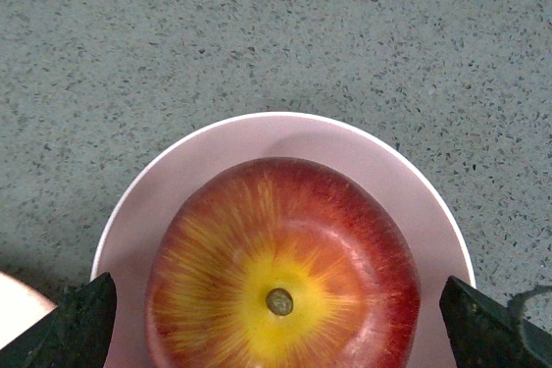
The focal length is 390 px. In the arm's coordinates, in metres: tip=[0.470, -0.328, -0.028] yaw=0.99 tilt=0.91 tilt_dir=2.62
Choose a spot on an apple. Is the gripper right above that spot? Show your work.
Apple: pixel (282, 300)
Going straight down, the gripper lands at: (277, 288)
Offset right in the picture ≈ 0.001 m
Offset up in the picture ≈ -0.004 m
Picture right, in the arm's axes = (cos(yaw), sin(yaw)) = (cos(0.99), sin(0.99)) = (0.549, 0.836)
Picture up, in the arm's axes = (-sin(yaw), cos(yaw)) = (-0.836, 0.549)
Move = offset right × picture right + offset up × picture up = 0.001 × (0.549, 0.836) + (-0.004) × (-0.836, 0.549) = (0.004, -0.001) m
Target = tip + move = (0.470, -0.328) + (0.004, -0.001) = (0.474, -0.329) m
Length of the move = √(0.004² + (-0.001)²) = 0.004 m
Lined up (within 0.02 m)? 0.004 < 0.02, so yes
